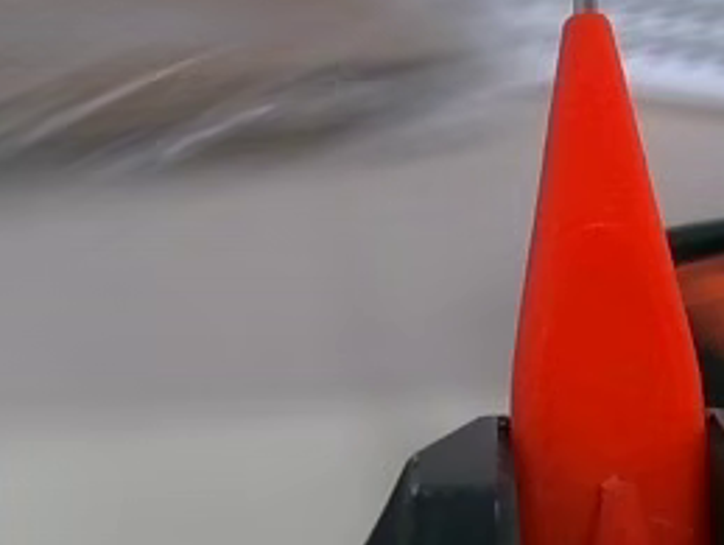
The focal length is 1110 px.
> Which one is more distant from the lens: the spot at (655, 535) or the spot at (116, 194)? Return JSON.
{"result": "spot at (116, 194)"}
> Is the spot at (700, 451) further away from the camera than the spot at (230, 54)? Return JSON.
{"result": false}
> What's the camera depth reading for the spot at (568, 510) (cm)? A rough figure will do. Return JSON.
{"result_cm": 8}
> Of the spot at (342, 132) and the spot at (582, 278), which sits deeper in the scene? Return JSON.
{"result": "spot at (342, 132)"}
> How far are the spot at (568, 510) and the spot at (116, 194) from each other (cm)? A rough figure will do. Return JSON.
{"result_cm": 23}
